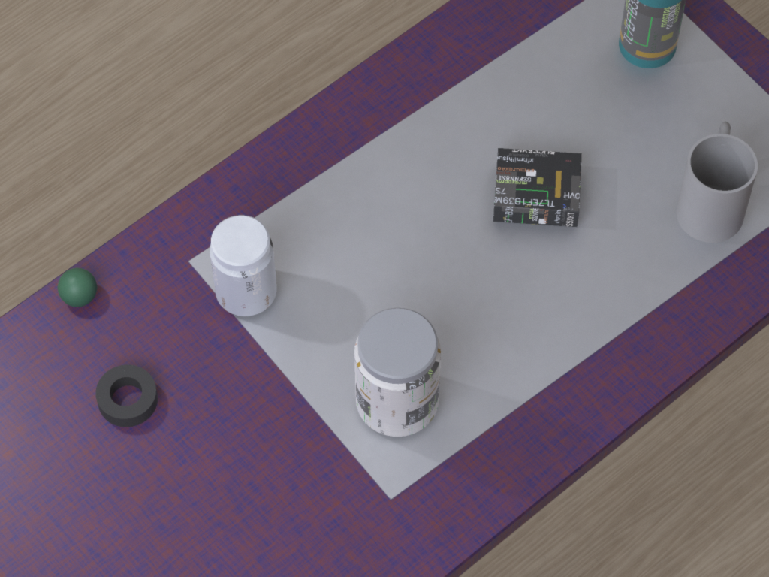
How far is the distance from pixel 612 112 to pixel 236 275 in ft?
1.53

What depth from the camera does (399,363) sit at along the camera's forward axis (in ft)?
6.75

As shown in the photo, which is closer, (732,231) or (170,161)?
(732,231)

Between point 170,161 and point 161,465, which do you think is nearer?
point 161,465

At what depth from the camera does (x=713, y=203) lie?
2201mm

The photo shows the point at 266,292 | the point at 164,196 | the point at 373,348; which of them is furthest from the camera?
the point at 164,196

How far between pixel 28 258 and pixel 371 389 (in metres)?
1.33

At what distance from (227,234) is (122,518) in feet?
0.96

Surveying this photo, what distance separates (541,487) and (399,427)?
15.0cm

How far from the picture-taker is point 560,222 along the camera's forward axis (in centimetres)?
226.8

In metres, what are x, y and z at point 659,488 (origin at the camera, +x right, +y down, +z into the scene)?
(0.389, 0.283, 3.114)

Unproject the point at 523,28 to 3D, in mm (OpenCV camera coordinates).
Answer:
(151, -283, 2399)

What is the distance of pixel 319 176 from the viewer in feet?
7.57

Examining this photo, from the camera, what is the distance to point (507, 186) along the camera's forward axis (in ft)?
7.42

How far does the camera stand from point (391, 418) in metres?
2.12

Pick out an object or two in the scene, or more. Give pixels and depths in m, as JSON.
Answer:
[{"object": "jar", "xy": [243, 265], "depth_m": 2.135}, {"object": "ball", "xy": [77, 287], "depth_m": 2.202}]

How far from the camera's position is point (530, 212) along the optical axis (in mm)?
2256

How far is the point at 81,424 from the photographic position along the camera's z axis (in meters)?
2.17
